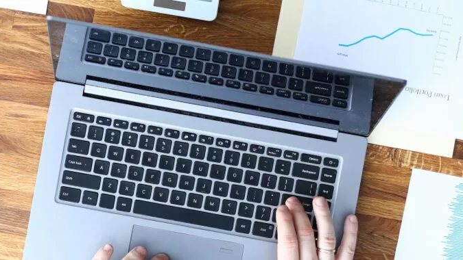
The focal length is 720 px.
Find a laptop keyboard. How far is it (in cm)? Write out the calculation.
Position in the image: (188, 175)
Opposite edges: (63, 159), (333, 191)
Size in the image = √((333 − 63)² + (191 − 159)²) = 272 px
Actual size ≈ 29.1 cm
Depth = focal length × actual size ÷ size in the image = 720 × 29.1 ÷ 272 = 77.0 cm
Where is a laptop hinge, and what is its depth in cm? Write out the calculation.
Position in the image: (207, 110)
Opposite edges: (84, 87), (337, 135)
Size in the image = √((337 − 84)² + (135 − 87)²) = 258 px
Actual size ≈ 27.6 cm
Depth = focal length × actual size ÷ size in the image = 720 × 27.6 ÷ 258 = 77.0 cm
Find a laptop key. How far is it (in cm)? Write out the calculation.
Position in the image: (184, 215)
Opposite edges: (134, 206), (233, 224)
Size in the image = √((233 − 134)² + (224 − 206)²) = 101 px
Actual size ≈ 10.7 cm
Depth = focal length × actual size ÷ size in the image = 720 × 10.7 ÷ 101 = 76.3 cm
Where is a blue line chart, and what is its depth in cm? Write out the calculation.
Position in the image: (386, 36)
Opposite edges: (338, 44), (432, 33)
Size in the image = √((432 − 338)² + (44 − 33)²) = 95 px
Actual size ≈ 10.7 cm
Depth = focal length × actual size ÷ size in the image = 720 × 10.7 ÷ 95 = 81.1 cm
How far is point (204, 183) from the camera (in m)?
0.771
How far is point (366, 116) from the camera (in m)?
0.768
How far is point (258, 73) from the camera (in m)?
0.752
